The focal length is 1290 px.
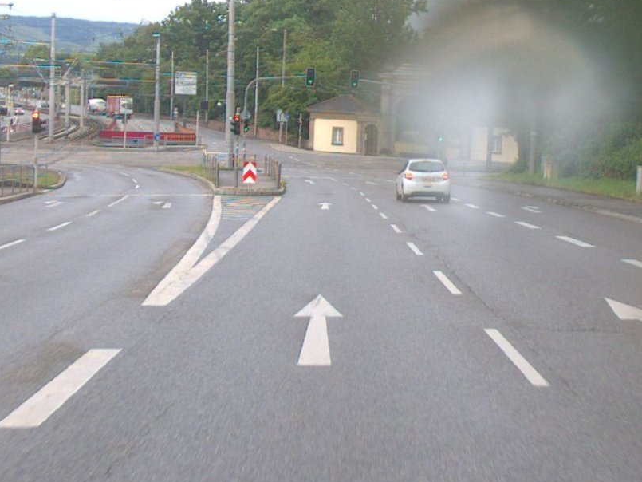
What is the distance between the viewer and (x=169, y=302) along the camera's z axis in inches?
517

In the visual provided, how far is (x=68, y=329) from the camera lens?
1122 cm

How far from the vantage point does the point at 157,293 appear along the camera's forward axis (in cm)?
1399

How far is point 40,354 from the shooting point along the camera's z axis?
990 centimetres

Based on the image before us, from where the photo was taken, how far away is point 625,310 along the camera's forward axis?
499 inches

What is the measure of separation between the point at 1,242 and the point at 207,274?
6244 mm

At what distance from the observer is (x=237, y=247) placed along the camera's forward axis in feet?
66.7

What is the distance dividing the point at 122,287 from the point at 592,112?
6099 cm

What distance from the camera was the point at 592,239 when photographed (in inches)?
902

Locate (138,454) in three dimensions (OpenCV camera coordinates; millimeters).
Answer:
(-913, 1014, 6581)

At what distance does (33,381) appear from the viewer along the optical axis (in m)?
8.74

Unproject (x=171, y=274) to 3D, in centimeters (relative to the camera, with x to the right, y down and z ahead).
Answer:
(-184, 39, 1608)

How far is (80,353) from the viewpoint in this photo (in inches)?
384

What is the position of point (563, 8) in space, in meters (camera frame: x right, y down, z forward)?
(10.99, -10.04, 57.56)
